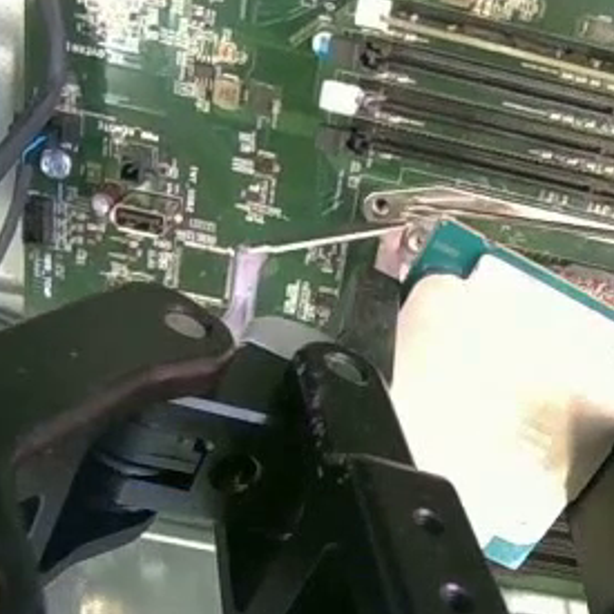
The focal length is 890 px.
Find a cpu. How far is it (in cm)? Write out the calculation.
Pixel: (523, 394)
Edges: (400, 309), (599, 464)
Size in the image = √((599 - 400)² + (464 - 309)²) = 252 px
Actual size ≈ 4.3 cm
Depth = focal length · actual size / size in the image = 890 · 4.3 / 252 = 15.2 cm
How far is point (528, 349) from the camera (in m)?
0.139
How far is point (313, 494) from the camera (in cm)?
9.5
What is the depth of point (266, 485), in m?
0.108
